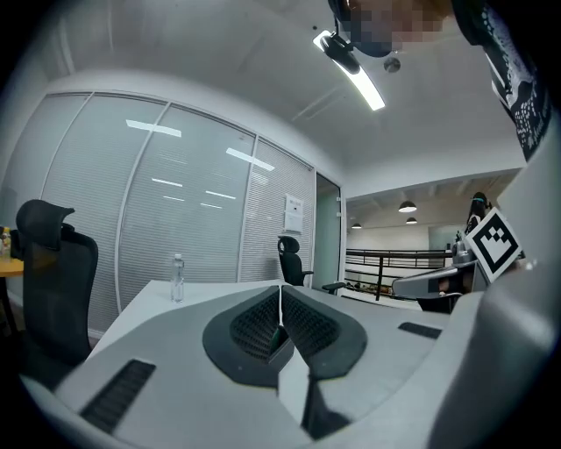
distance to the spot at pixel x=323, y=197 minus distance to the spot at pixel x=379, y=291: 0.95 metres
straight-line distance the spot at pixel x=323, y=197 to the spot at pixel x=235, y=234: 2.19 metres
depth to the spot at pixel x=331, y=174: 2.42 metres
